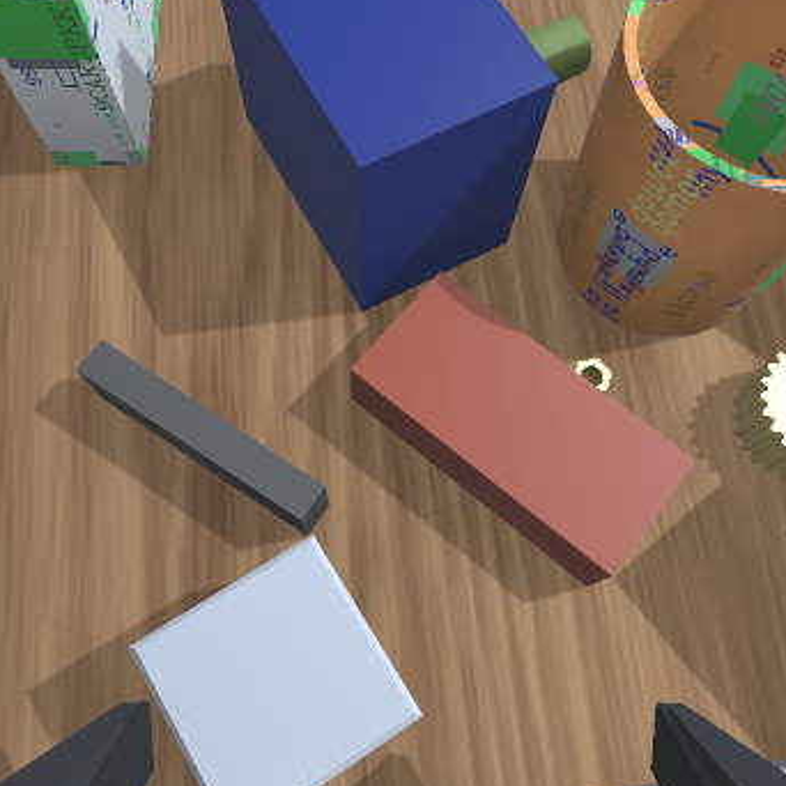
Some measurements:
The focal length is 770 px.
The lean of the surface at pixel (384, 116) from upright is 90°.
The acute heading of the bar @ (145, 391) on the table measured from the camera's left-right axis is 33°.
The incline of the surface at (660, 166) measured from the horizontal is 88°.
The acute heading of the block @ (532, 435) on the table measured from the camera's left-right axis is 40°.
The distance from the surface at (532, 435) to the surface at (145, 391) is 9.6 centimetres.
